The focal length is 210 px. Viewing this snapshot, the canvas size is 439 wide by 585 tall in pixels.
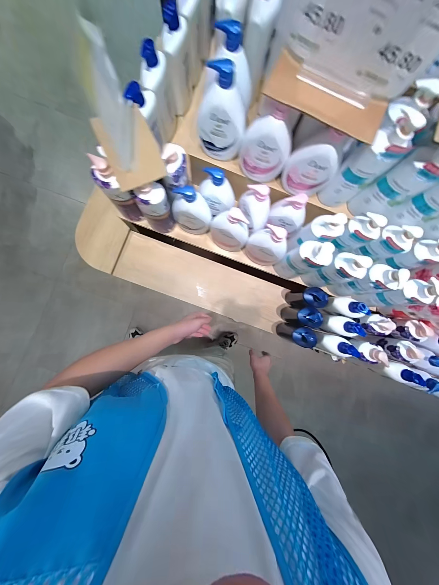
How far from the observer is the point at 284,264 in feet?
2.203

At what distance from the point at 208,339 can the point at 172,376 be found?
44.05 inches

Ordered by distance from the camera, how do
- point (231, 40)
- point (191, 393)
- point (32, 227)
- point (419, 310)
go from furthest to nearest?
point (32, 227)
point (419, 310)
point (231, 40)
point (191, 393)

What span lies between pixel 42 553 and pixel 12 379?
1.954 meters

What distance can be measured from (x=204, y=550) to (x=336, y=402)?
7.538 ft

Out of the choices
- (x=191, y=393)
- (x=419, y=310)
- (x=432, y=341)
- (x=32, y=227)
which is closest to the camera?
(x=191, y=393)

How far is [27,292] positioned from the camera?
1582 millimetres

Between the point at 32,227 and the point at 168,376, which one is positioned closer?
the point at 168,376

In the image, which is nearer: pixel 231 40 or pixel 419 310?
pixel 231 40

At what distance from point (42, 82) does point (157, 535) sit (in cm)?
247.3

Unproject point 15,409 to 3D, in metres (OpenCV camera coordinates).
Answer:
(-0.276, 0.159, 0.284)

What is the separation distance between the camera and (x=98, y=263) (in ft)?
2.766

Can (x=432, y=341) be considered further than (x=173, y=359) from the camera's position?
Yes

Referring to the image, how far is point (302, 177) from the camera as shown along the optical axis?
0.553 metres

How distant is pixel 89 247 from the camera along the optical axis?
849 mm

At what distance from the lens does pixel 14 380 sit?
4.877 feet

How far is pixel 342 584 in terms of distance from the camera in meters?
0.199

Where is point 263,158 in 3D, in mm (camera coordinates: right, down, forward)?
(113, -346, 540)

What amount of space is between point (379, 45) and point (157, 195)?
495 mm

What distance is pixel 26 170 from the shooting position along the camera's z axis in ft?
5.570

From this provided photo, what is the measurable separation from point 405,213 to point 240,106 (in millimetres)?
506

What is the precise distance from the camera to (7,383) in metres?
1.477

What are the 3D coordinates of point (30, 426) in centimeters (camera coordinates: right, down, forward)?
(-22.8, 16.2, 25.4)
